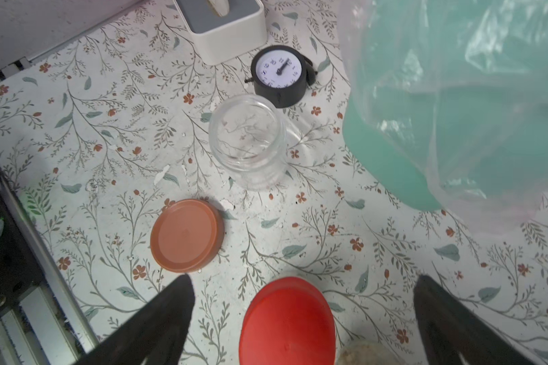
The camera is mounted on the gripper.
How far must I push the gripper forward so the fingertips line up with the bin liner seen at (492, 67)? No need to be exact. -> ~6 centimeters
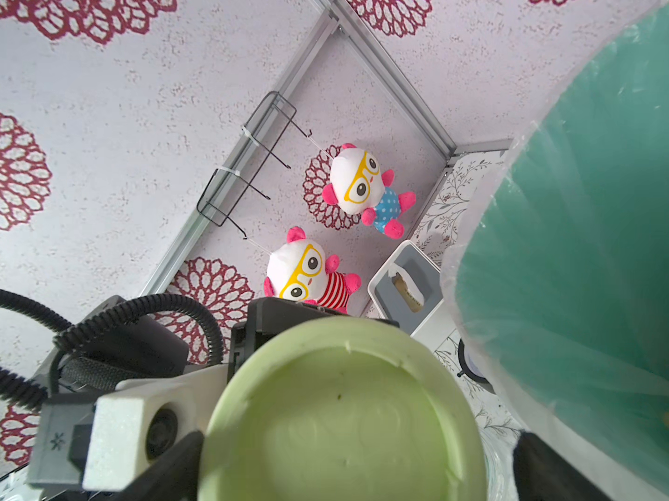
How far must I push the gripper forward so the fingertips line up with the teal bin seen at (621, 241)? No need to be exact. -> ~15 centimeters
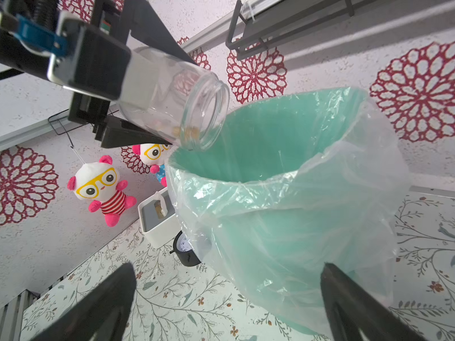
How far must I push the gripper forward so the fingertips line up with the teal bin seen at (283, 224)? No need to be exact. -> ~5 centimeters
